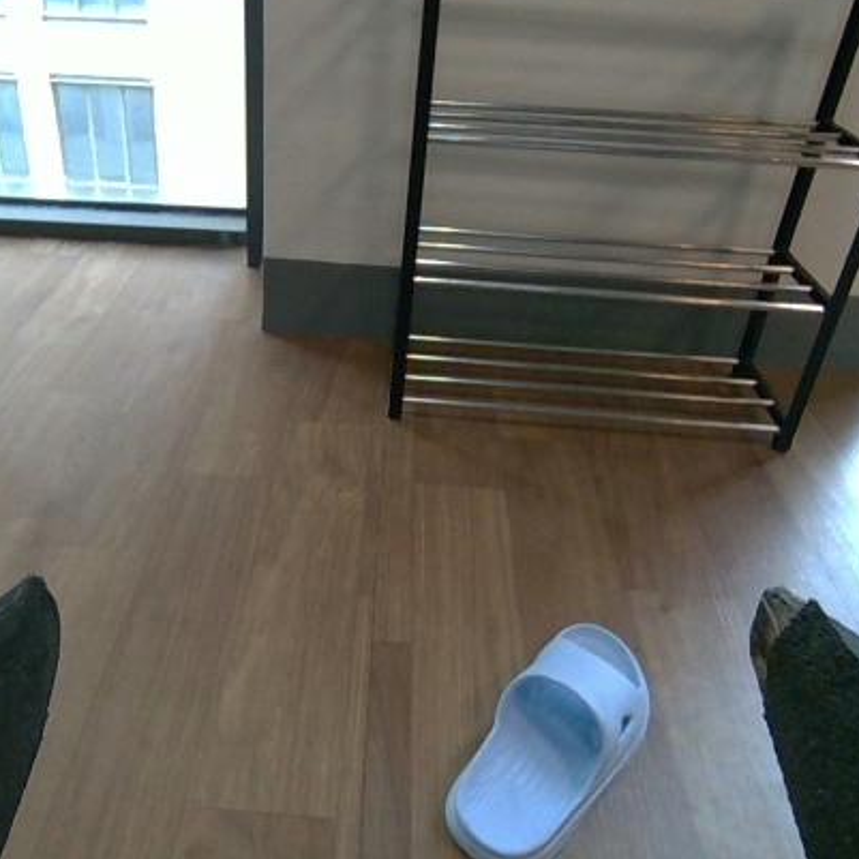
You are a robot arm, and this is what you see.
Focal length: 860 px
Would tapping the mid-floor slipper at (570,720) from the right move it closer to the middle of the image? Yes.
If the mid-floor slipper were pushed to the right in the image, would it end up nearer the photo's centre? No.
